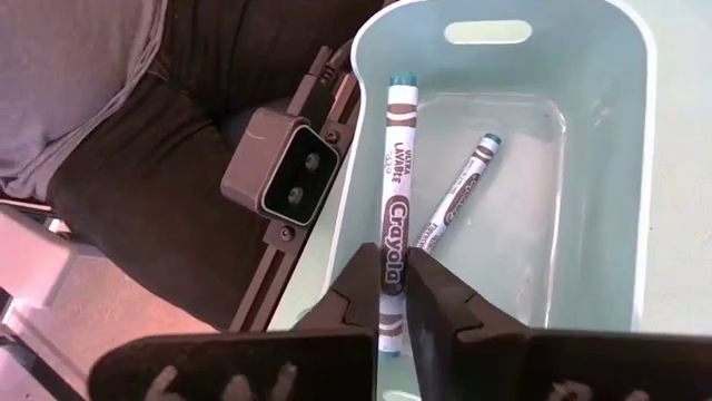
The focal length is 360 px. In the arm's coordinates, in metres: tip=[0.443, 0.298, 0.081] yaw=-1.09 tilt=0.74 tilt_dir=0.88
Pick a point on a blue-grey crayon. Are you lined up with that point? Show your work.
Blue-grey crayon: at (394, 212)
Spot straight below the gripper: (431, 283)
Offset right in the image ≈ 0.002 m
Offset up in the image ≈ 0.013 m
Image right, in the arm's axes = (cos(yaw), sin(yaw)) = (cos(-1.09), sin(-1.09)) = (0.462, -0.887)
Image up, in the arm's axes = (-sin(yaw), cos(yaw)) = (0.887, 0.462)
Move = offset right × image right + offset up × image up = 0.002 × (0.462, -0.887) + 0.013 × (0.887, 0.462) = (0.012, 0.004) m
New position = tip + move = (0.443, 0.298) + (0.012, 0.004) = (0.455, 0.302) m
Length of the move = √(0.012² + 0.004²) = 0.013 m
Lined up (within 0.02 m)? 0.013 < 0.02, so yes
